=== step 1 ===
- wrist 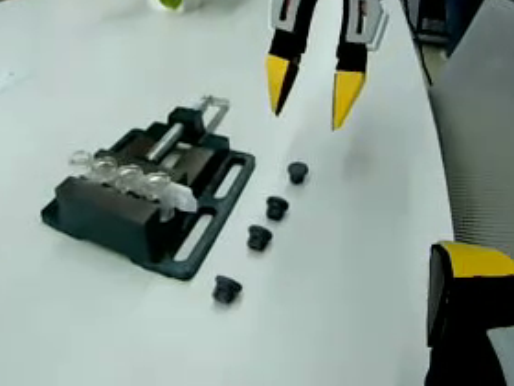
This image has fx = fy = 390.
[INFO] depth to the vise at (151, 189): 26 centimetres
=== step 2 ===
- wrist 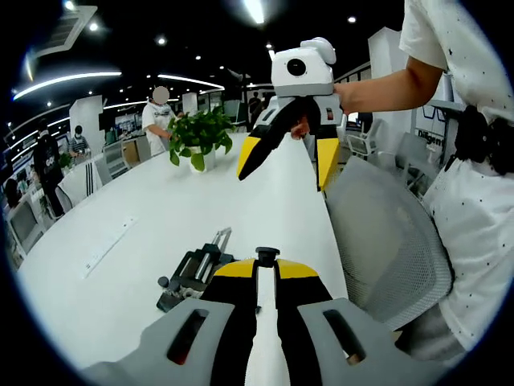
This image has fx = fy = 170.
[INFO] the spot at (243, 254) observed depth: 34 centimetres
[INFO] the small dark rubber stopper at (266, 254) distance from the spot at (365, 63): 521 centimetres
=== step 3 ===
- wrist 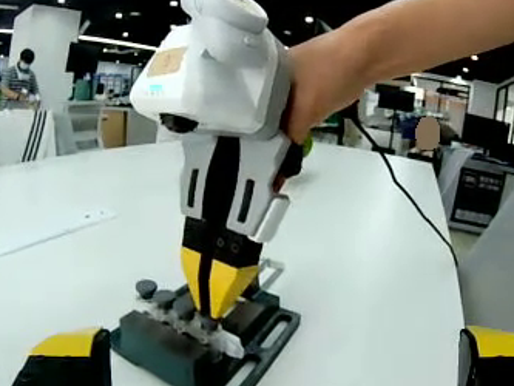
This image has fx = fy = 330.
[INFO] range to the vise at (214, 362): 22 centimetres
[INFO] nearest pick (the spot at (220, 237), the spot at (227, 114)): the spot at (227, 114)
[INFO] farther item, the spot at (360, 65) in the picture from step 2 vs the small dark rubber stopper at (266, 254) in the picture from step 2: the spot at (360, 65) in the picture from step 2
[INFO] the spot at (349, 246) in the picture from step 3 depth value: 53 centimetres
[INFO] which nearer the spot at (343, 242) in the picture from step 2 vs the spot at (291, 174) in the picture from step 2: the spot at (343, 242) in the picture from step 2
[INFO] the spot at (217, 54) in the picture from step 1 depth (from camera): 60 centimetres
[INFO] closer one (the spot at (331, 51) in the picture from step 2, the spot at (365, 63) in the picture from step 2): the spot at (331, 51) in the picture from step 2
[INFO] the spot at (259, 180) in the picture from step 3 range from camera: 19 centimetres
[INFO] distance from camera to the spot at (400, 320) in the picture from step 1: 24 centimetres
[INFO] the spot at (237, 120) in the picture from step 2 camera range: 193 centimetres
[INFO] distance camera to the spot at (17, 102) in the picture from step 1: 44 centimetres
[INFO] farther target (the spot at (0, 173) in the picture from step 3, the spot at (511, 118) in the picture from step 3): the spot at (511, 118) in the picture from step 3
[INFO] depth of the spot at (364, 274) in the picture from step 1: 27 centimetres
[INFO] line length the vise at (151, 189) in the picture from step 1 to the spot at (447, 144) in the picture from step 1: 34 centimetres
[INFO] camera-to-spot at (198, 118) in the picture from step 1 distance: 36 centimetres
